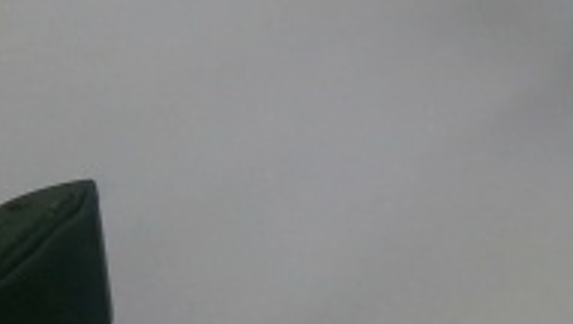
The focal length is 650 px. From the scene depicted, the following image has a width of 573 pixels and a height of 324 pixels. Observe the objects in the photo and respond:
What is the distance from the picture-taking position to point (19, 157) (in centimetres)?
29.6

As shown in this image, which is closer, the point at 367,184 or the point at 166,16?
the point at 367,184

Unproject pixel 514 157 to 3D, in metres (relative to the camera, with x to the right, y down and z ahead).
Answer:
(0.109, -0.002, 0.301)

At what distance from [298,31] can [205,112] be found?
3.39 inches

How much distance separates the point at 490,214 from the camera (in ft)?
0.90

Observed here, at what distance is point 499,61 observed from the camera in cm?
35.7

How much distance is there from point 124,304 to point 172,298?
0.055 feet

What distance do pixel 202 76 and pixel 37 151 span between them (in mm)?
87

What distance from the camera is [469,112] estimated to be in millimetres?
323

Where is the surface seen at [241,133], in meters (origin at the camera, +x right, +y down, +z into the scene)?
(-0.020, -0.013, 0.309)

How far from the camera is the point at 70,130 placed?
30.9 centimetres

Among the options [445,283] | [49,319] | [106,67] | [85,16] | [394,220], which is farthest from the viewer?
[85,16]

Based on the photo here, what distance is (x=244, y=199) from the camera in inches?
11.02

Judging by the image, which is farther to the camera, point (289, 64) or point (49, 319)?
point (289, 64)

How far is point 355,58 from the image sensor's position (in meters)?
0.35

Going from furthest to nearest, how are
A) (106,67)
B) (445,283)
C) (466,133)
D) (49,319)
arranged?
1. (106,67)
2. (466,133)
3. (445,283)
4. (49,319)

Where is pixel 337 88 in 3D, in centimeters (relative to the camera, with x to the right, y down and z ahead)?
(2.7, -3.8, 33.6)

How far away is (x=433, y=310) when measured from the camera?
24.2cm

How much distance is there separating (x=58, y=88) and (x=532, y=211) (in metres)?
0.23

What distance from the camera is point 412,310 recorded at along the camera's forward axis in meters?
0.24

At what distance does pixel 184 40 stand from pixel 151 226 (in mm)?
131

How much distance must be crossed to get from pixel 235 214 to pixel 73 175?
7.3 cm

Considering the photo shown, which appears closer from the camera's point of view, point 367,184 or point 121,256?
point 121,256
